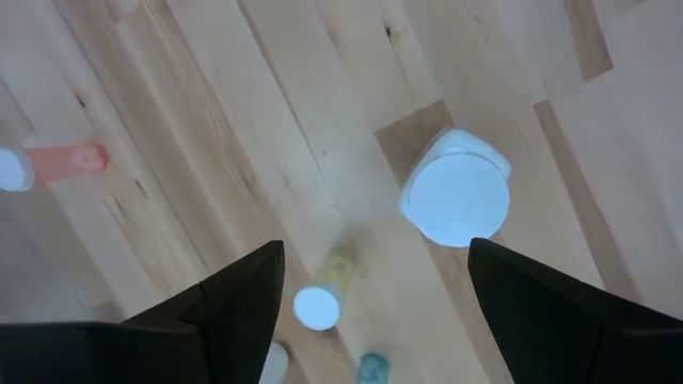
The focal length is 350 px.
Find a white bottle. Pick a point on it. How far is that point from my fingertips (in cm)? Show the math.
Where the fingertips would meet: pixel (376, 256), depth ≈ 11.0 cm
White bottle: pixel (454, 203), depth ≈ 13.8 cm
Forward = object depth - fingertip depth = 13.8 - 11.0 = 2.8 cm
Right of the fingertips ≈ 3.4 cm
Down from the fingertips ≈ -1.6 cm
Straight-line distance = sqrt(forward^2 + right^2 + down^2) = sqrt(2.8^2 + 3.4^2 + (-1.6)^2) = 4.7 cm
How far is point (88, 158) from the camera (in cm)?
25.3
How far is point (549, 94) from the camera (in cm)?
19.6
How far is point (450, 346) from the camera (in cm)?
24.5
